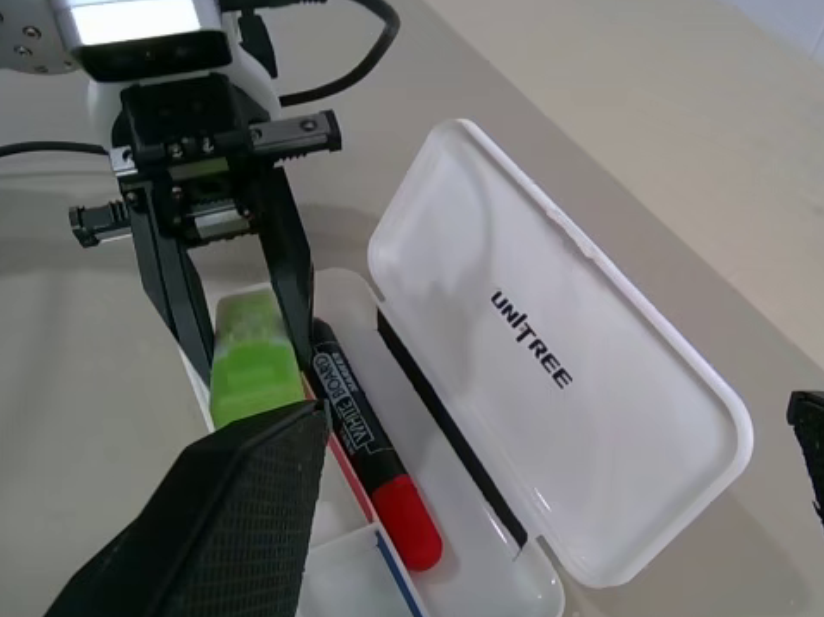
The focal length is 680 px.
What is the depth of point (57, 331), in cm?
29.6
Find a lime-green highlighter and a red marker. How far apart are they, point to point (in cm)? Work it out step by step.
Lime-green highlighter: at (254, 371), depth ≈ 23.0 cm
Red marker: at (388, 485), depth ≈ 25.1 cm
Gap in the image plane ≈ 5.9 cm
Depth gap = 25.1 − 23.0 = 2.1 cm
Straight-line distance = √(gap in the image plane² + depth gap²) = √(5.9² + 2.1²) = 6.3 cm
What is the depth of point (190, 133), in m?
0.215
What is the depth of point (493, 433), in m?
0.279
